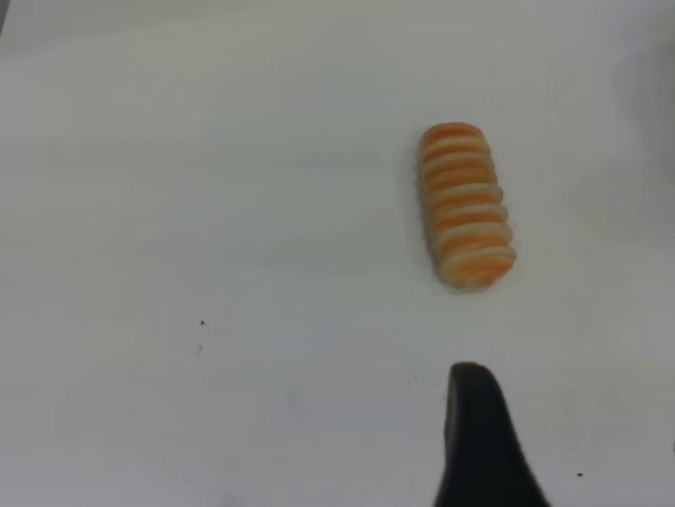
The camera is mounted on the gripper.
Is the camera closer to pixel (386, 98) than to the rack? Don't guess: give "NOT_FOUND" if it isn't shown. NOT_FOUND
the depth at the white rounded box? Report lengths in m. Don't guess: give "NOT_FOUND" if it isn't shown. NOT_FOUND
What is the distance between the camera and the bread? Report lengths in m. Don't guess: give "NOT_FOUND" if it isn't shown. about 0.517 m
